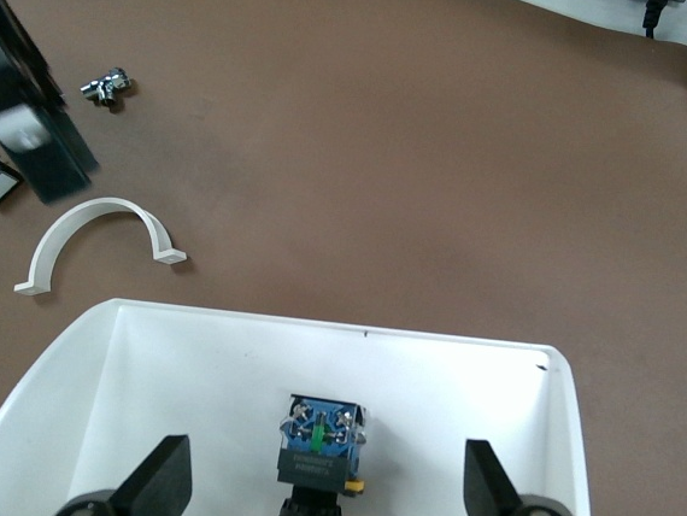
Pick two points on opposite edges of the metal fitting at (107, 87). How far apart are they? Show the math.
Real span ≈ 3.6 cm
Endpoints: (101, 77), (116, 102)
Apparent span = √((116 - 101)² + (102 - 77)²) = 29 px
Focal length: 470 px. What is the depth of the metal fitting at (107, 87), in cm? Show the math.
Distance = focal length × real span / apparent span = 470 × 3.6 / 29 = 58.3 cm
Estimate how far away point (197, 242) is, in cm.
52.2
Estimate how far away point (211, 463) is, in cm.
25.3
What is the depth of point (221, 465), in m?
0.252
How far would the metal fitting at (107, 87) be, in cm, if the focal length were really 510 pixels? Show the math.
Distance = focal length × real span / apparent span = 510 × 3.6 / 29 = 63.3 cm
